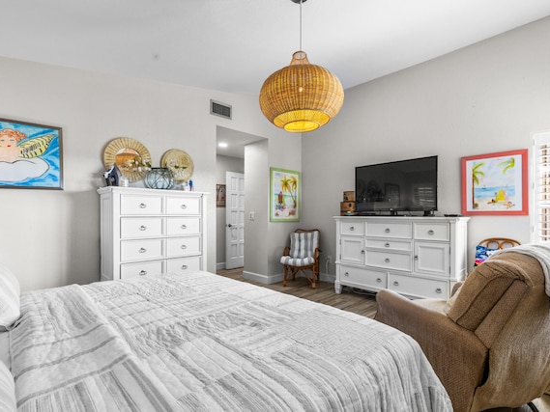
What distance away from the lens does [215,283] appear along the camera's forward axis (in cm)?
177

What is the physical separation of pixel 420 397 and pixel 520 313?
0.66m

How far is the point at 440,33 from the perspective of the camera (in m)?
2.88

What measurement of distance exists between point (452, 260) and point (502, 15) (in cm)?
240

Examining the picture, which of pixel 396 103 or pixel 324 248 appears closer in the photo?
pixel 396 103

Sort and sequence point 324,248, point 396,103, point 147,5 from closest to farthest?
point 147,5
point 396,103
point 324,248

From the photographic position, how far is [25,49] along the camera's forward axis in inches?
96.4

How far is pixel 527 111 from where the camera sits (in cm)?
293

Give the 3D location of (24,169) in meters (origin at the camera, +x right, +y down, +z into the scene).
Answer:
(-2.24, -0.33, 2.56)

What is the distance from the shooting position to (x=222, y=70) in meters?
3.24

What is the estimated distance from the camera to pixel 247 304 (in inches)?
53.6

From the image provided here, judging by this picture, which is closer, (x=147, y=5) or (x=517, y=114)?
(x=147, y=5)

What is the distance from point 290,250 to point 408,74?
298 centimetres

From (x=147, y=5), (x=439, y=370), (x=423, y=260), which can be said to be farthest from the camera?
(x=423, y=260)

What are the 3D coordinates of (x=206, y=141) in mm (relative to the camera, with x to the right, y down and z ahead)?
(-914, -861, 3805)

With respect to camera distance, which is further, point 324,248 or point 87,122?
point 324,248

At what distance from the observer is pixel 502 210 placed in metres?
3.06

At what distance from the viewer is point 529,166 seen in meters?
2.91

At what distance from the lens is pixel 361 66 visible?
3.47m

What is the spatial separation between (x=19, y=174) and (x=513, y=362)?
3.72m

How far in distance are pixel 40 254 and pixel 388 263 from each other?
369 centimetres

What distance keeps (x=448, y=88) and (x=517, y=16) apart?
2.76 ft

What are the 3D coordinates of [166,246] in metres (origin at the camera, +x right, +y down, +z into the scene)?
(-1.12, 0.42, 2.97)
